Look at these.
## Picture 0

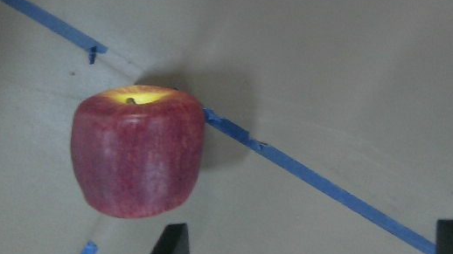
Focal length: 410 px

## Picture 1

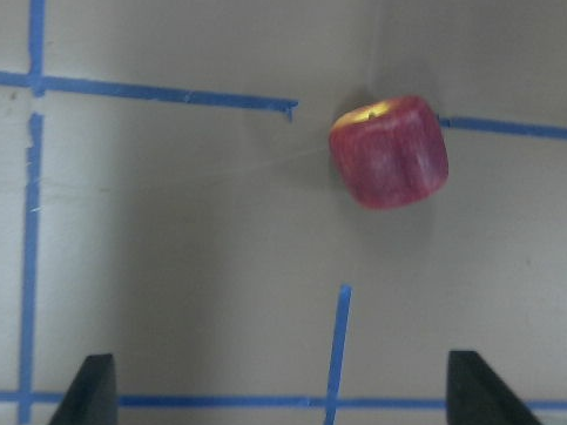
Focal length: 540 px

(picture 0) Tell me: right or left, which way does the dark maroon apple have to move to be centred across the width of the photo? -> right
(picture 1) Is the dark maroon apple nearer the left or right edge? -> right
